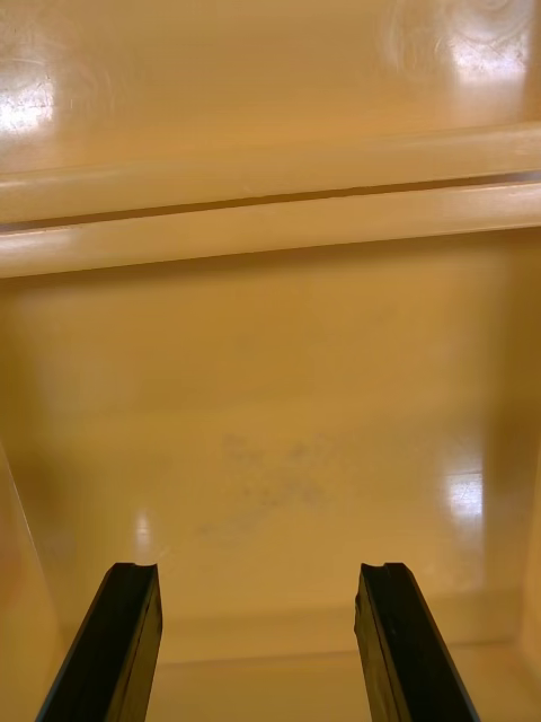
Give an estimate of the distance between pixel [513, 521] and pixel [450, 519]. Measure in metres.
around 0.039 m
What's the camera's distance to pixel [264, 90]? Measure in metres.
around 0.192 m
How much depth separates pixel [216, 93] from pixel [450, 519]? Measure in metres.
around 0.072 m
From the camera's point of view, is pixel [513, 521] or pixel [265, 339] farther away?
pixel [513, 521]
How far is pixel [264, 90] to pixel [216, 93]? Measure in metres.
around 0.021 m
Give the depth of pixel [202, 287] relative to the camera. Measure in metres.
around 0.218 m
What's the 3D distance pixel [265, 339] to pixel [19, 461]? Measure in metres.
around 0.154 m
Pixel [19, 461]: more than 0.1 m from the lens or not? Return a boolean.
true
